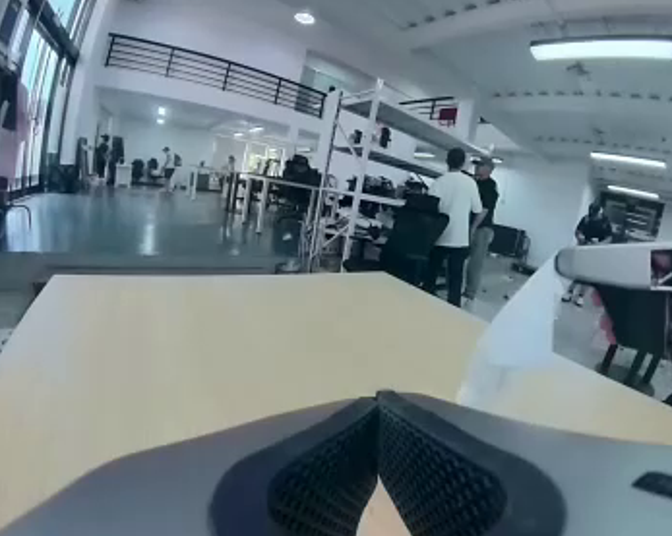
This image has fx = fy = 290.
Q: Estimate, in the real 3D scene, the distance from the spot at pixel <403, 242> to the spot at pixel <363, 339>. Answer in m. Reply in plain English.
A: Around 1.79m, point to point.
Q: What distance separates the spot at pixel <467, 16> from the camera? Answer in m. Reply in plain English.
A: It's 1.80m away.
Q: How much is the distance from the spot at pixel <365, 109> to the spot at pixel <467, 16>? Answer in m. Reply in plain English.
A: Best guess: 1.20m.
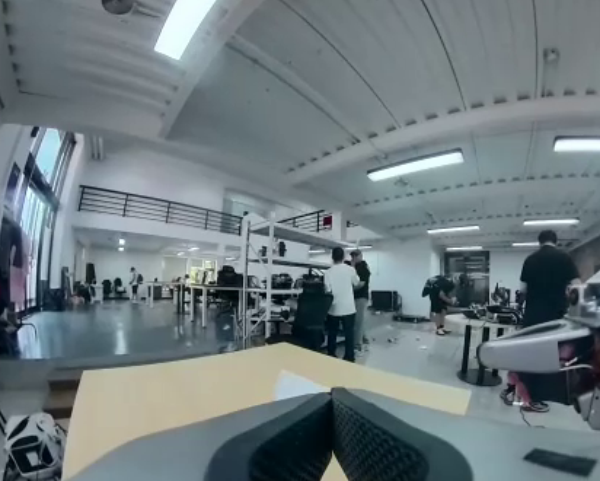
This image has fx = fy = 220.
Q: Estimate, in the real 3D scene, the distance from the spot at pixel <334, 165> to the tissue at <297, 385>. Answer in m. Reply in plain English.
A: Around 2.72m, point to point.
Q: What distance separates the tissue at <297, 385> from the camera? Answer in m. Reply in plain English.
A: It's 0.40m away.
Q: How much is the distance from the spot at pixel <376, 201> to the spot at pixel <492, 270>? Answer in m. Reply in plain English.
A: Best guess: 3.81m.
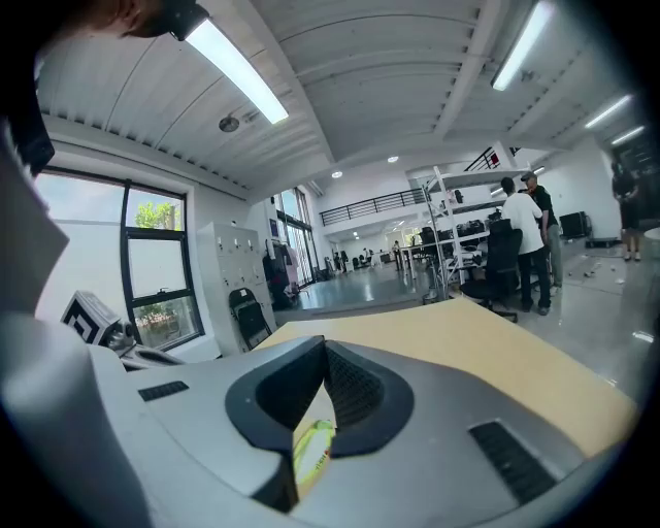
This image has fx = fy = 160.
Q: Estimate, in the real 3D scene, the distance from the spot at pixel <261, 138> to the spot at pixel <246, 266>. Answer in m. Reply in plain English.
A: Around 1.70m, point to point.
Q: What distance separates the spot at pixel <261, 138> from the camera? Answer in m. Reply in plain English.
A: It's 1.56m away.
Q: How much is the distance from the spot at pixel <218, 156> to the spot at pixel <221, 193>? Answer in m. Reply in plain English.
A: Best guess: 0.69m.
